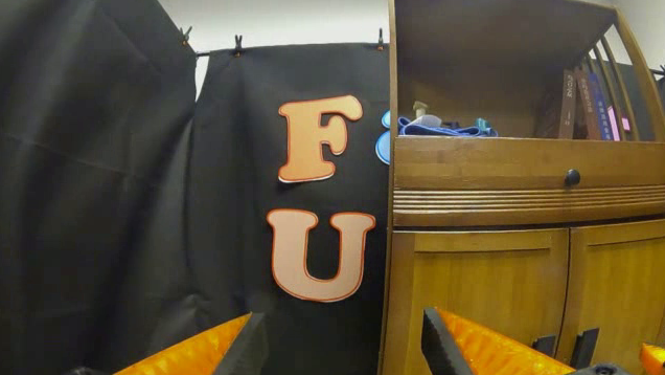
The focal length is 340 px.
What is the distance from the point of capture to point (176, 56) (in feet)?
3.268

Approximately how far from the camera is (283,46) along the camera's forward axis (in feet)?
4.063

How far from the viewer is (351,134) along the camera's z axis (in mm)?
1043

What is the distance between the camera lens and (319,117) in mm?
1078

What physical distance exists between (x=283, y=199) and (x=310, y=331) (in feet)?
1.608

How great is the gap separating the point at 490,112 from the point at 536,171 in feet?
1.627

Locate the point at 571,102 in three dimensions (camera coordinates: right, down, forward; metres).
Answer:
(0.588, -0.226, 0.644)

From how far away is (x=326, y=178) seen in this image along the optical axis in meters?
1.015

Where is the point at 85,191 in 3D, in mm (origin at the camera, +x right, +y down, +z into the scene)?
(-545, 22, 591)

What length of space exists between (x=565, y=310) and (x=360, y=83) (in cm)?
99.0

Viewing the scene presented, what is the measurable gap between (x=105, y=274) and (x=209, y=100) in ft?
2.634

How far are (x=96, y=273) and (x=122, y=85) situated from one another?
53.6cm

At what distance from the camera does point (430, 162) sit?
19.21 inches

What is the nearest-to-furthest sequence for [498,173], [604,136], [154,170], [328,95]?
1. [498,173]
2. [604,136]
3. [154,170]
4. [328,95]

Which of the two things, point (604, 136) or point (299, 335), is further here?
point (299, 335)

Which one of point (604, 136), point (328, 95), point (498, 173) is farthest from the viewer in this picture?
point (328, 95)

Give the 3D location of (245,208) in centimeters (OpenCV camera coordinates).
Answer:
(-28.1, 8.1, 105.0)

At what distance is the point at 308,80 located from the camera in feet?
3.760

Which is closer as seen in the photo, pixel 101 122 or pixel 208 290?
pixel 101 122

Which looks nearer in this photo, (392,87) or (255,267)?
(392,87)

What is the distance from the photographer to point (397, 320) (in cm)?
45.2

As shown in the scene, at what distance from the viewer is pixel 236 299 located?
1.014 m

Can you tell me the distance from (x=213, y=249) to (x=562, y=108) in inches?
42.77
